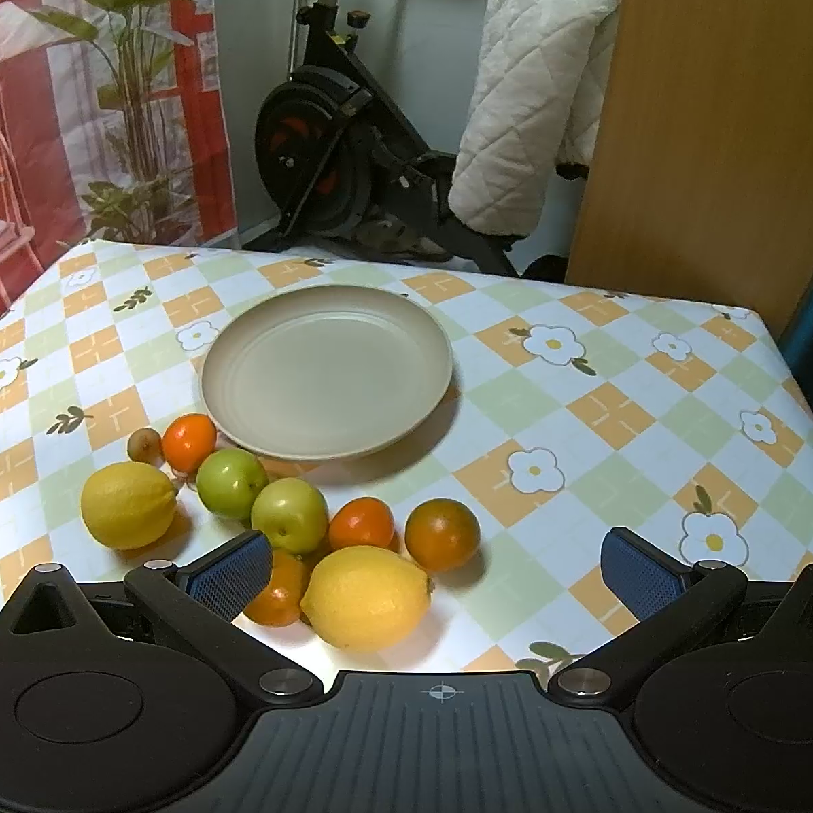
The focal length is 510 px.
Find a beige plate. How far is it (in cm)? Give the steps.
Pixel: (325, 372)
Edges: (201, 385), (451, 358)
Size in the image = sqrt((451 - 201)^2 + (385 - 358)^2) = 251 px
Physical size ≈ 19.5 cm
Depth = focal length * physical size / size in the image = 510 * 19.5 / 251 = 39.6 cm
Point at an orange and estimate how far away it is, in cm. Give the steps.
Pixel: (442, 535)
Edges: (406, 546), (477, 522)
Size in the image = sqrt((477 - 406)^2 + (546 - 522)^2) = 75 px
Physical size ≈ 4.2 cm
Depth = focal length * physical size / size in the image = 510 * 4.2 / 75 = 28.6 cm
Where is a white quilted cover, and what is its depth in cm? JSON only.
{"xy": [548, 32], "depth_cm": 56.1}
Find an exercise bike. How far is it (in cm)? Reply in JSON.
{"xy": [340, 158], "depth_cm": 115.6}
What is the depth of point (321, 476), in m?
0.338
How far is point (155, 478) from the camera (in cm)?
27.7
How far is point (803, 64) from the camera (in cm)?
31.9
